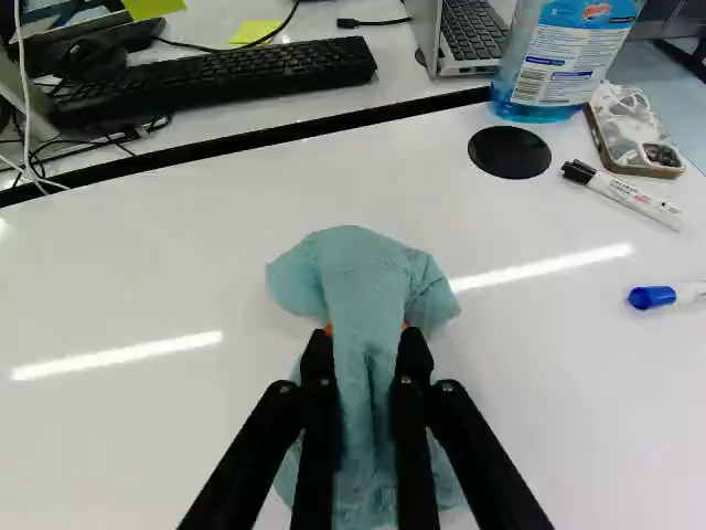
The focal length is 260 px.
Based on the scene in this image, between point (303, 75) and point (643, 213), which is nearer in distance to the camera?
point (643, 213)

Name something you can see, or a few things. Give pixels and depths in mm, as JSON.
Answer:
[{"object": "desk", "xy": [143, 271], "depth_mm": 246}]

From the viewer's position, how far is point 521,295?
21.6 centimetres

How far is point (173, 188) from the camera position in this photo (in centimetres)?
29.6

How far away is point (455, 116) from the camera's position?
329 millimetres

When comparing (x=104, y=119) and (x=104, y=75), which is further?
(x=104, y=75)

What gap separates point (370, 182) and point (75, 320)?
30.2 centimetres

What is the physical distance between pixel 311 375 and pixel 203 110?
40.4 centimetres

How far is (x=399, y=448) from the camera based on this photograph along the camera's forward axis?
3.86 inches

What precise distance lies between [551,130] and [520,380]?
0.295 m

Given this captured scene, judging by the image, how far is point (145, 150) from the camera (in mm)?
322

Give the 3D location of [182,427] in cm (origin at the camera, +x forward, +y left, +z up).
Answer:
(18.3, 12.7, -10.8)

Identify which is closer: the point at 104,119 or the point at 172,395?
the point at 172,395

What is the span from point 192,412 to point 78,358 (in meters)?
0.117

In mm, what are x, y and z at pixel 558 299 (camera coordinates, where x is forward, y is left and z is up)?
(212, -158, -20)

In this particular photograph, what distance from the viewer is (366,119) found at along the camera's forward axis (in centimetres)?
34.6

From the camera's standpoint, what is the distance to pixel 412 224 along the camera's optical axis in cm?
25.5

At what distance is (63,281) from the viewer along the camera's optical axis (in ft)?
0.807
